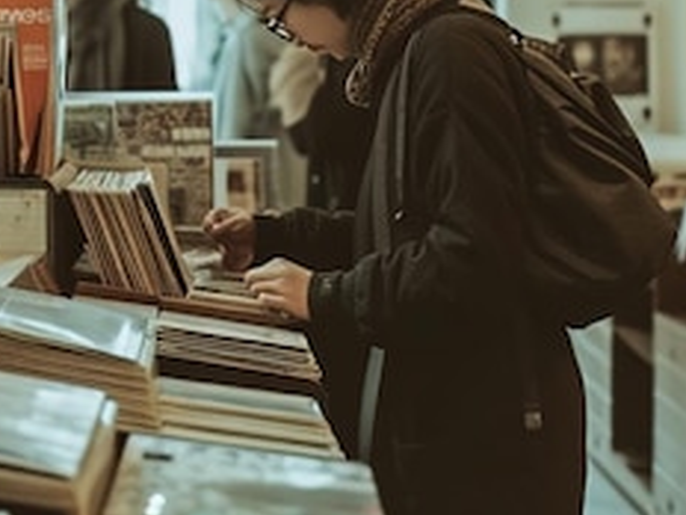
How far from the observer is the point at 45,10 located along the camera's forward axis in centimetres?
299

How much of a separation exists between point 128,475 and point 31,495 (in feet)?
0.72

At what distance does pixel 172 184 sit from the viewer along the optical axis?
11.1ft

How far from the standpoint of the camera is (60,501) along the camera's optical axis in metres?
1.36

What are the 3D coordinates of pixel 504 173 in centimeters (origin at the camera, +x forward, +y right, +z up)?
(220, 19, 10)

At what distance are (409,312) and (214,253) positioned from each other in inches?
37.8

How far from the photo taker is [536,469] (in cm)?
233

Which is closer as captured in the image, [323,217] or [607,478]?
[323,217]

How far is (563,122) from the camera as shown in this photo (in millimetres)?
2278

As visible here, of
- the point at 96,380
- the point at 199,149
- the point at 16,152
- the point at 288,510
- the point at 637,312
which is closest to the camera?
the point at 288,510

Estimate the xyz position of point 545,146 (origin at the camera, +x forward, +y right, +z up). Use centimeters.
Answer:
(228, 25, 14)

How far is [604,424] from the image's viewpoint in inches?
245

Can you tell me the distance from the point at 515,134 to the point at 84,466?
0.95 metres

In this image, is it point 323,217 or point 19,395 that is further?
point 323,217

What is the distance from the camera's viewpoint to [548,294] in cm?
227

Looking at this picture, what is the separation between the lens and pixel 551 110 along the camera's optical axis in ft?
7.49

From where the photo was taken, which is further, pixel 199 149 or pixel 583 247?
pixel 199 149

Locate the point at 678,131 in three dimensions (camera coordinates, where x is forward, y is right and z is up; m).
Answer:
(8.44, 1.53, 0.58)

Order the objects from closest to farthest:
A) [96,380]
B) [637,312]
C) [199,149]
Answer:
[96,380] < [199,149] < [637,312]

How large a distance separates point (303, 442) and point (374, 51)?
61cm

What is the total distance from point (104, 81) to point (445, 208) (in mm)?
2841

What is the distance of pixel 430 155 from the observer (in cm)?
221

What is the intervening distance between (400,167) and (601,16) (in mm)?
6313
